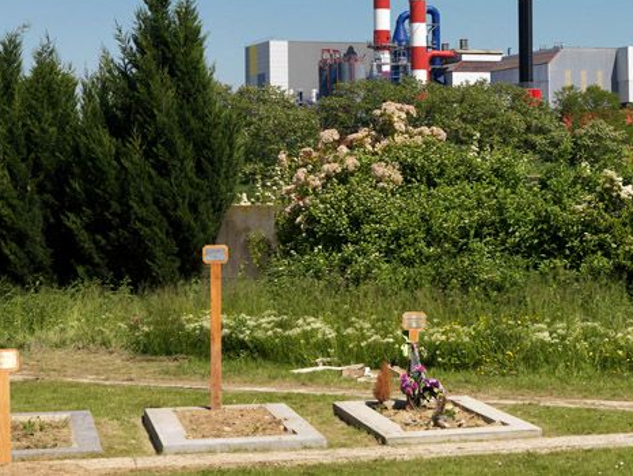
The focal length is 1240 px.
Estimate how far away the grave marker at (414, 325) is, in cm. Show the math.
Edges: (414, 311), (414, 343)
Actual size across the line of sight ≈ 24.8 cm
Size in the image = 343 − 311 = 32 px
Depth = focal length × actual size / size in the image = 1240 × 24.8 / 32 = 961.0 cm
